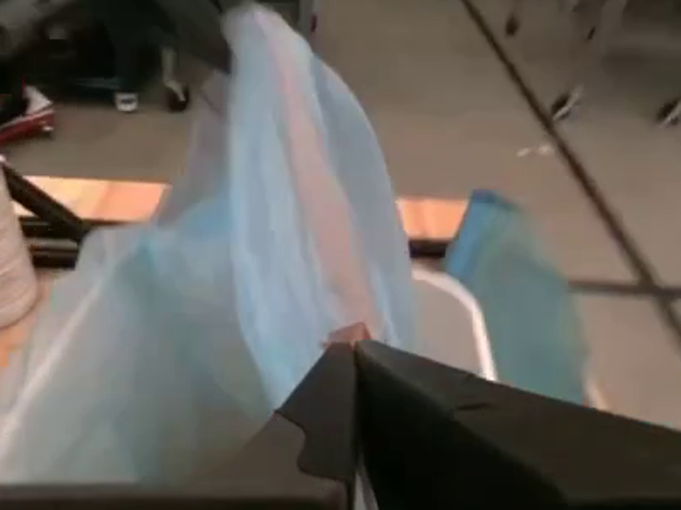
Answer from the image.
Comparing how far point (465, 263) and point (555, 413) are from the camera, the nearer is point (555, 413).
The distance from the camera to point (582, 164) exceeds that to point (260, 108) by 240 cm.
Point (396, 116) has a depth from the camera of 272 cm.
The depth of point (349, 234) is 14 cm.
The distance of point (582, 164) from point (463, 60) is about 113 cm.
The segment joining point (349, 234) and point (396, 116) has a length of 268 cm.
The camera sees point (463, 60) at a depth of 334 cm.
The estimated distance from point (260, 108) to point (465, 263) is 52 cm.
